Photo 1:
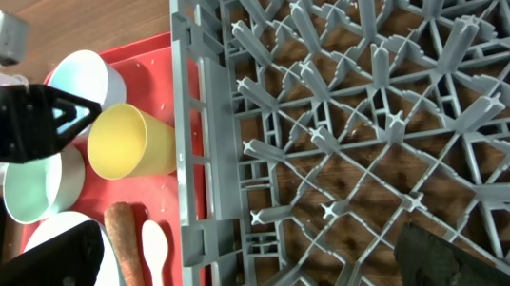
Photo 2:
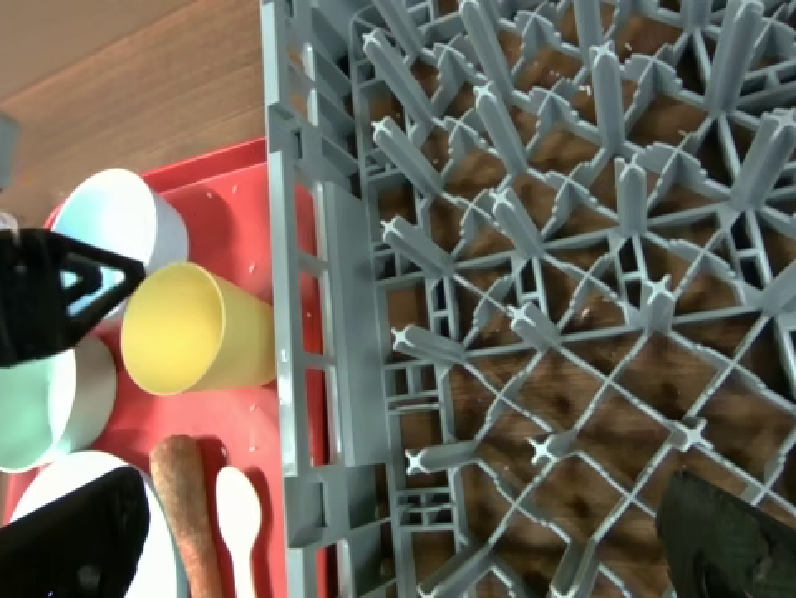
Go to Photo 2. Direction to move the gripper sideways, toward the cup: left.
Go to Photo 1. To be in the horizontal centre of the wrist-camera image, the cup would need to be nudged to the right.
